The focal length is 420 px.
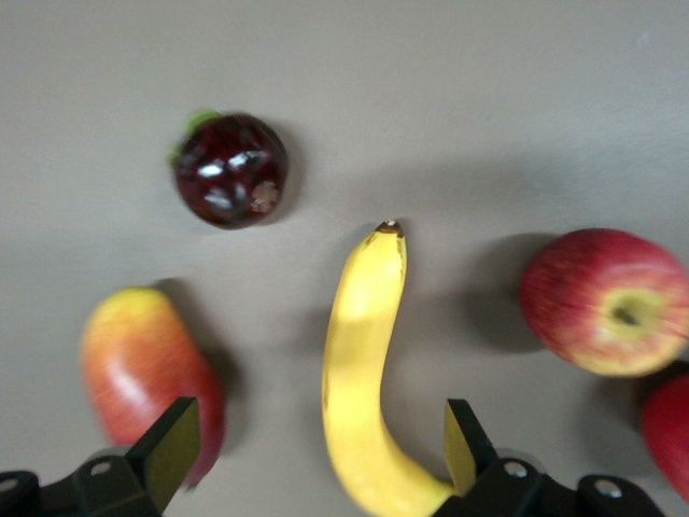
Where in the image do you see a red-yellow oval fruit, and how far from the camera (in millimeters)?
(146, 372), 221 millimeters

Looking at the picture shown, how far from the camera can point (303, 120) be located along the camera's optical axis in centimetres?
24.6

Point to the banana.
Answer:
(361, 366)

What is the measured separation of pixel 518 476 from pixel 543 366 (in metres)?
0.178

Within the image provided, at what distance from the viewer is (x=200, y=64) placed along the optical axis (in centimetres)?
24.4

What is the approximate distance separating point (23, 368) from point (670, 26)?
446 millimetres

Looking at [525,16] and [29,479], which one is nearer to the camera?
[29,479]

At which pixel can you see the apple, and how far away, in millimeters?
[607,302], 189 millimeters

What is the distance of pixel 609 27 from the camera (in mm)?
229

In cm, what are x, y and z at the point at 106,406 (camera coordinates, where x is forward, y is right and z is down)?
(22.2, -13.0, 7.7)

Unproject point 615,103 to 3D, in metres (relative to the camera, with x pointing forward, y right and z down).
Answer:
(0.234, 0.152, -0.090)

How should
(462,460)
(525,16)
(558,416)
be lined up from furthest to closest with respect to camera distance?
(558,416)
(525,16)
(462,460)

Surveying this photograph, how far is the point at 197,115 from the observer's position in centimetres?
24.9

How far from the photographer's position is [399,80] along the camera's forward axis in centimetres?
23.9

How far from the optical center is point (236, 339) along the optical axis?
26.8cm

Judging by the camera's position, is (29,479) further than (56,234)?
No

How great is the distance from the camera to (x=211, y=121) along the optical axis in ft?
0.676

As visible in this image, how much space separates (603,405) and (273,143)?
0.253 meters

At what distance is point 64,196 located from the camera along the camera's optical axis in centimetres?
26.0

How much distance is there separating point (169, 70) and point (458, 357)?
247 millimetres
